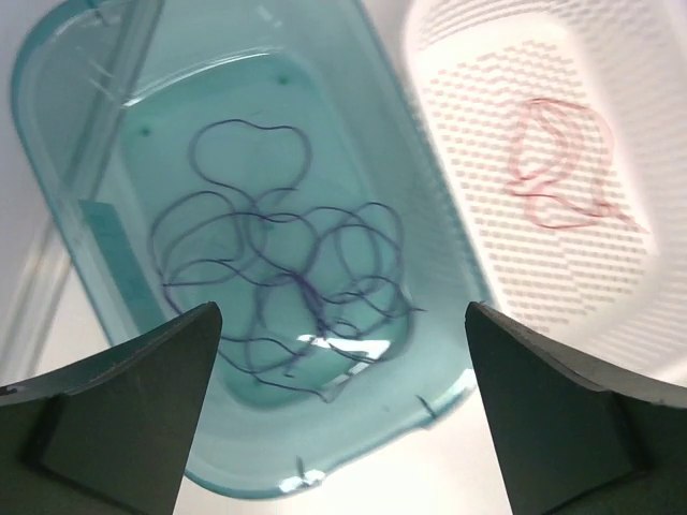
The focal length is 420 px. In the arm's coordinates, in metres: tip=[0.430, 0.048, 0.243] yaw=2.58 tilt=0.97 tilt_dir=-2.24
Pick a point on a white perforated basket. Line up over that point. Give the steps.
White perforated basket: at (552, 101)
Spot straight below the gripper: (290, 310)
Gap right in the image: about 0.255 m
Gap up in the image: about 0.205 m
Image right, in the arm's axes = (cos(yaw), sin(yaw)) = (cos(2.58), sin(2.58)) = (-0.846, 0.533)
Image up, in the arm's axes = (-sin(yaw), cos(yaw)) = (-0.533, -0.846)
Move = gap right * image right + gap up * image up = 0.255 * (-0.846, 0.533) + 0.205 * (-0.533, -0.846) = (-0.325, -0.038) m
New position = tip + move = (0.430, 0.048) + (-0.325, -0.038) = (0.105, 0.010) m
Length of the move = sqrt((-0.325)^2 + (-0.038)^2) = 0.327 m
Lined up before the move (within 0.02 m)? 0.327 >= 0.02, so no
